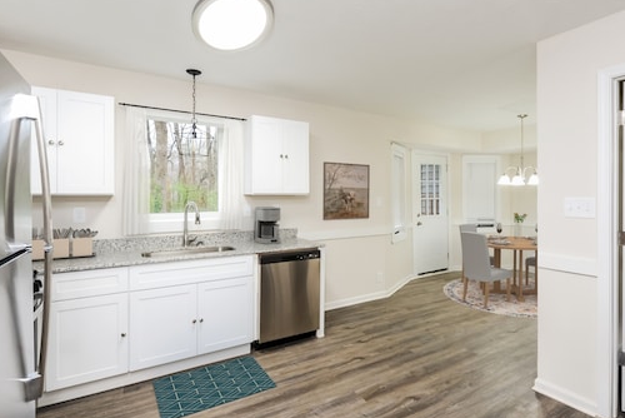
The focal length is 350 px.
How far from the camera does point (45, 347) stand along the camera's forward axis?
1.23 meters

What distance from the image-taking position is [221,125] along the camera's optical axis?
11.5 ft

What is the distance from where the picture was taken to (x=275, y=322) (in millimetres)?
3120

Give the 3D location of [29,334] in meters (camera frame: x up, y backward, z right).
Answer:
(-0.39, -1.17, -0.87)

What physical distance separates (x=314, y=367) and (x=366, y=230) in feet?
6.67

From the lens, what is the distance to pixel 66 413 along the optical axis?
7.50 ft

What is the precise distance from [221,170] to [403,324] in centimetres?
240

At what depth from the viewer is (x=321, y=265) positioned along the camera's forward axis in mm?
3323

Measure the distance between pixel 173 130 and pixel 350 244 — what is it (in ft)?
7.63

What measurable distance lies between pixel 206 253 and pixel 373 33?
6.71 feet

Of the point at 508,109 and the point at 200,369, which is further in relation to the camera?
the point at 508,109

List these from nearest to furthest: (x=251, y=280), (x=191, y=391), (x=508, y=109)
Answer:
(x=191, y=391)
(x=251, y=280)
(x=508, y=109)

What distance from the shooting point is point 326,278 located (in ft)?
13.6

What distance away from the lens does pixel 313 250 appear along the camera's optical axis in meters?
3.26

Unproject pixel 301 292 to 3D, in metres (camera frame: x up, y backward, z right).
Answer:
(-0.75, -3.22, -0.09)

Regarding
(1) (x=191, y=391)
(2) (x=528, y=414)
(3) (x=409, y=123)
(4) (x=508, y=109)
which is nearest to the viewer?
(2) (x=528, y=414)

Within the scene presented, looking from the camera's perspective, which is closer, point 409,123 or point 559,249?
point 559,249

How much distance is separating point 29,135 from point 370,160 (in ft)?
12.2

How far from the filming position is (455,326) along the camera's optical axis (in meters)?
3.54

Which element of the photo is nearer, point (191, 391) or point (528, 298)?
point (191, 391)

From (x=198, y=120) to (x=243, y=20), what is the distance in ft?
5.41

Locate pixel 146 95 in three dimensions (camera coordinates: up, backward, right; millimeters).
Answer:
(990, -3155, -1431)

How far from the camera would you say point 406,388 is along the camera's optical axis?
2.43 m
